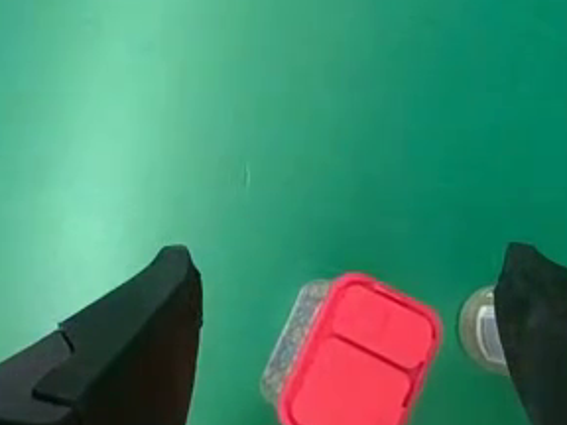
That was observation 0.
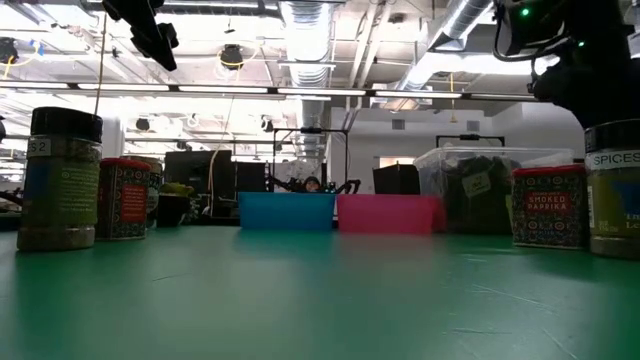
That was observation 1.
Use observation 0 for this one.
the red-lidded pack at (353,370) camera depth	9.6 in
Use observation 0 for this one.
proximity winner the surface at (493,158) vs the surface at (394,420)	the surface at (394,420)
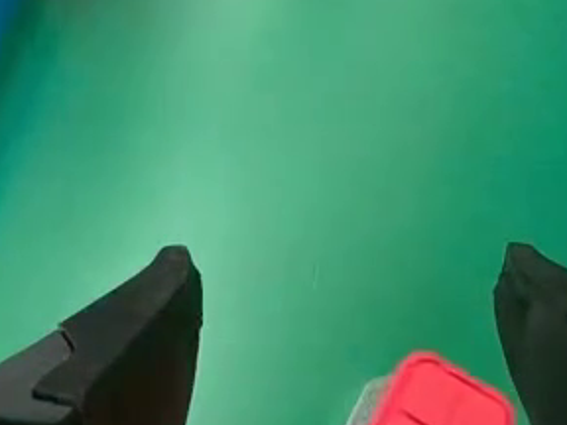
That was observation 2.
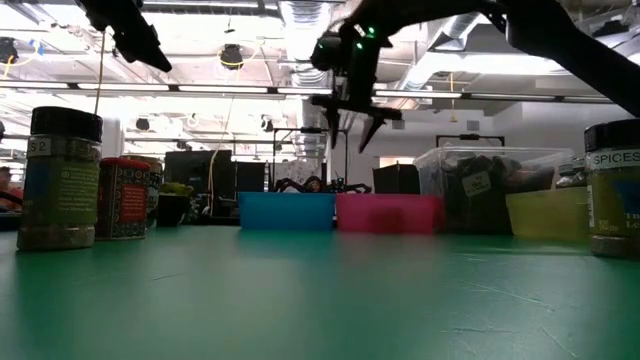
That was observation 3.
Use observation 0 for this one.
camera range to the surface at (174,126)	13.3 in
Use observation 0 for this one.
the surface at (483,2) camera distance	14.6 in
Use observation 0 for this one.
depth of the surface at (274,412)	12.8 in
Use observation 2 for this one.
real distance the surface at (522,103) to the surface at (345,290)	6.7 in
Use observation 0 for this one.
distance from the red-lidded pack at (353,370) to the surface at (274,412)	3.7 in
